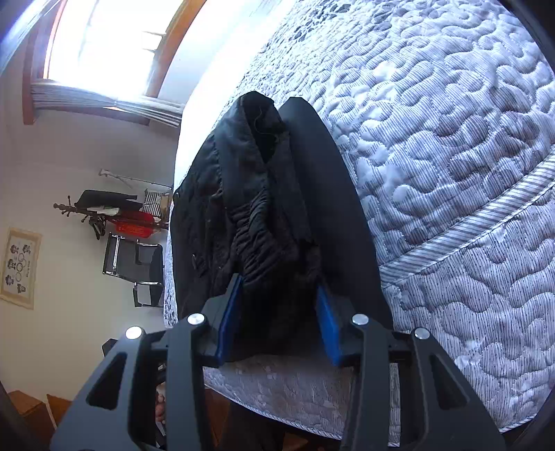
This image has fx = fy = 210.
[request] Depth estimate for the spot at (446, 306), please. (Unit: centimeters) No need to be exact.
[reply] 10
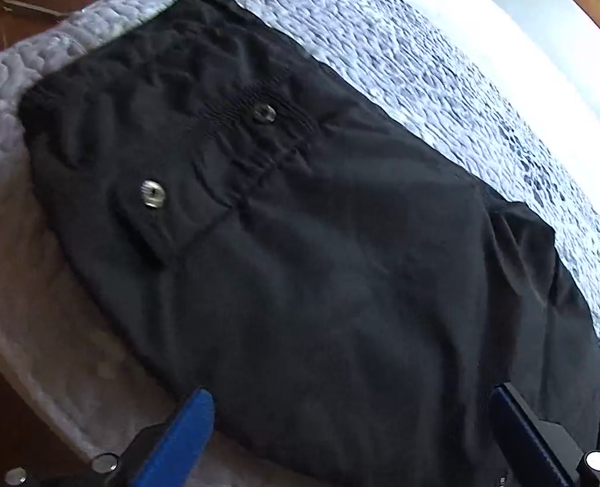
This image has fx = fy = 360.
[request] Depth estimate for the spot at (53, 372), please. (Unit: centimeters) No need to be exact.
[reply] 13
